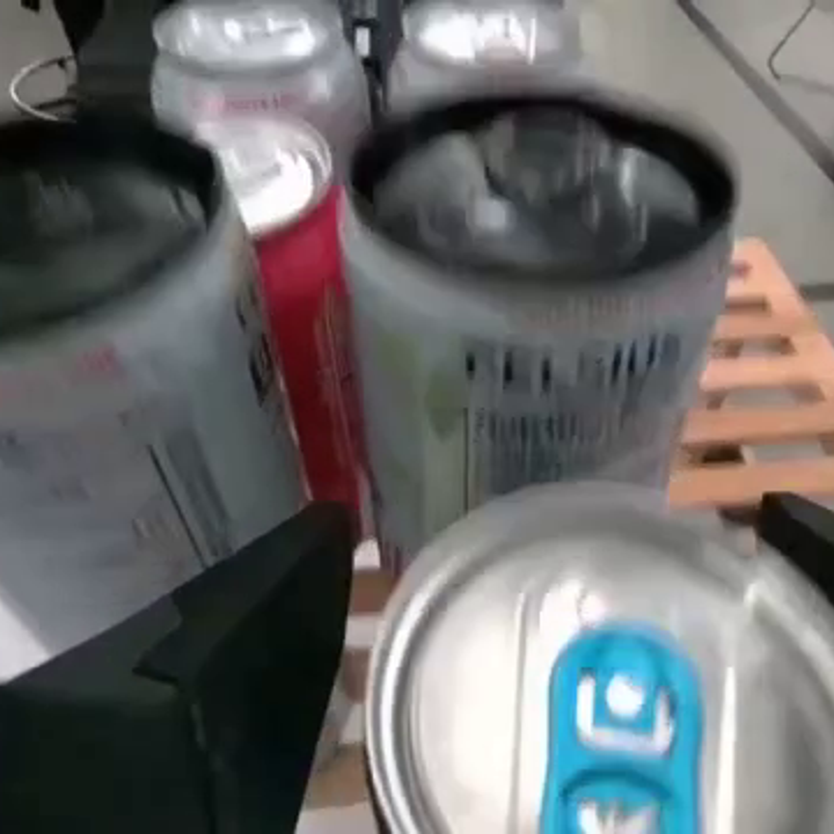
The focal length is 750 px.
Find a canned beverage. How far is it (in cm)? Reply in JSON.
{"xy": [12, 286], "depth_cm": 9.3}
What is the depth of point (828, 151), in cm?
222.5
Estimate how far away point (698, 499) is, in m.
0.269
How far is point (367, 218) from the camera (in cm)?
10.0
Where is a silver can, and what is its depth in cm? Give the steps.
Pixel: (496, 45)
Endpoints: (392, 60), (578, 33)
Apparent size = sqrt((578 - 392)**2 + (60 - 33)**2) = 188 px
Actual size ~ 5.7 cm
Distance from the camera = focal length * actual size / apparent size = 750 * 5.7 / 188 = 22.7 cm
